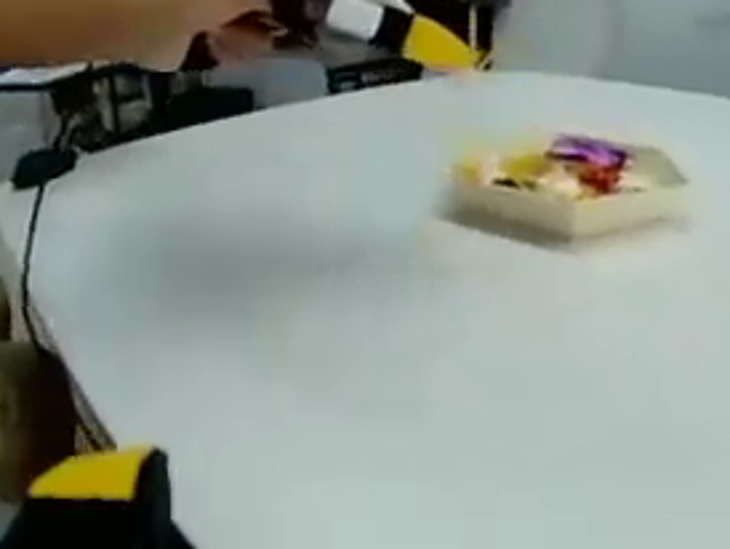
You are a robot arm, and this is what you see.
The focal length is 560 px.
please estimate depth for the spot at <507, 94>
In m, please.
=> The camera sees the spot at <507, 94> at a depth of 0.953 meters.
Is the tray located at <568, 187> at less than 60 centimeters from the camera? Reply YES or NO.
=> YES
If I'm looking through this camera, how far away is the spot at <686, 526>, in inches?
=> The spot at <686, 526> has a depth from the camera of 6.2 inches.
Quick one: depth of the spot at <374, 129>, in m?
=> The spot at <374, 129> appears at a camera distance of 0.741 meters.
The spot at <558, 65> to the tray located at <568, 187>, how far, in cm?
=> distance from the spot at <558, 65> to the tray located at <568, 187> is roughly 241.9 centimeters
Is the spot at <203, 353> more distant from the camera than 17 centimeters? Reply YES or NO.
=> YES
